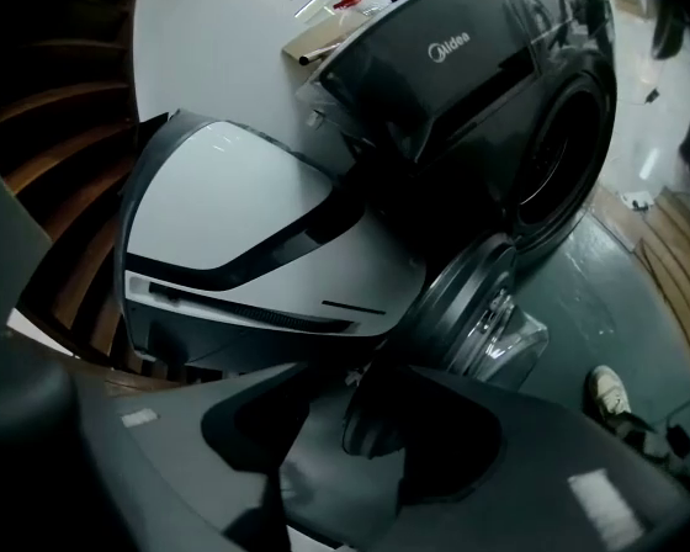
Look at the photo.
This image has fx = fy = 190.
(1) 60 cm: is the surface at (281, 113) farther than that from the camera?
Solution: Yes.
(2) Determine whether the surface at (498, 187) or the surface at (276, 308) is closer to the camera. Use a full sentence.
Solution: Out of the surface at (498, 187) and the surface at (276, 308), closest to the camera is the surface at (498, 187).
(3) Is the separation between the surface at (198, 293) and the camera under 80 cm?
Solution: Yes.
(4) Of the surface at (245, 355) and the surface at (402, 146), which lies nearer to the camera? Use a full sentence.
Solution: Of the surface at (245, 355) and the surface at (402, 146), the lower depth value goes to the surface at (402, 146).
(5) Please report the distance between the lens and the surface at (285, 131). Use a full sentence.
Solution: The distance between the lens and the surface at (285, 131) is 108.5 cm.
